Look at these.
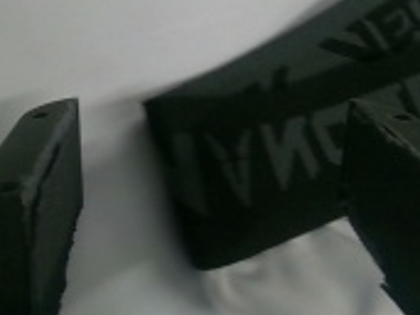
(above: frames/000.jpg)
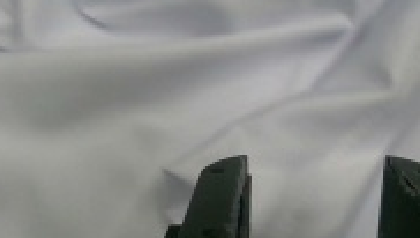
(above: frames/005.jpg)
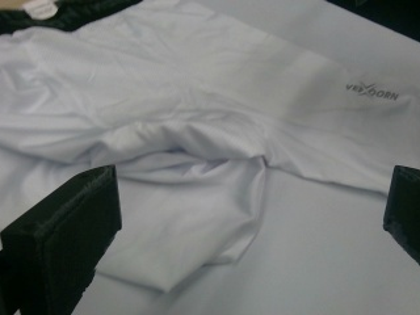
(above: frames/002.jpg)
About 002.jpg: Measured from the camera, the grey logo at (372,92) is 34.2 cm away.
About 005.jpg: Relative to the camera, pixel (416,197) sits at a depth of 7.7 cm.
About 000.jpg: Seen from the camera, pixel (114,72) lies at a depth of 12.7 cm.
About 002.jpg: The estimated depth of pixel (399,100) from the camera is 34.1 cm.
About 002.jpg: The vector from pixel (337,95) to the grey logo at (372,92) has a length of 5.3 cm.
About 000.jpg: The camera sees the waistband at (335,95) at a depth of 14.2 cm.
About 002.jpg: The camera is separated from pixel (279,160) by 25.5 cm.
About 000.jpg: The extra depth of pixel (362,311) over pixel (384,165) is 2.4 cm.
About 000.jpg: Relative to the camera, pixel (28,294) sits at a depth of 6.7 cm.
